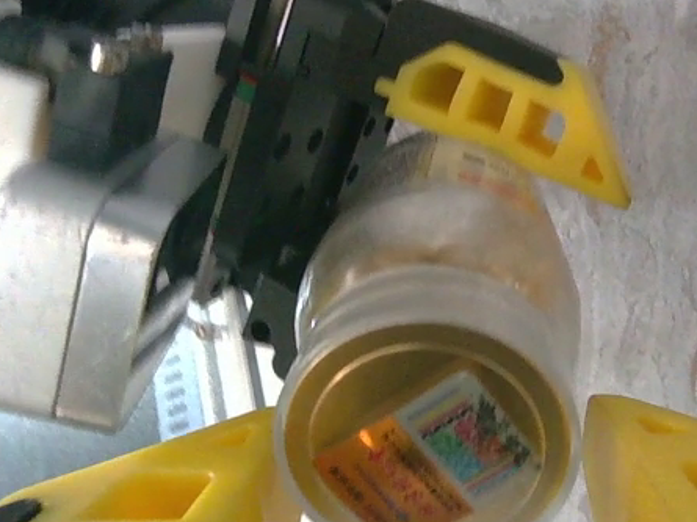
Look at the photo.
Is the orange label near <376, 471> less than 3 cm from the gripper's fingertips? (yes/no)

yes

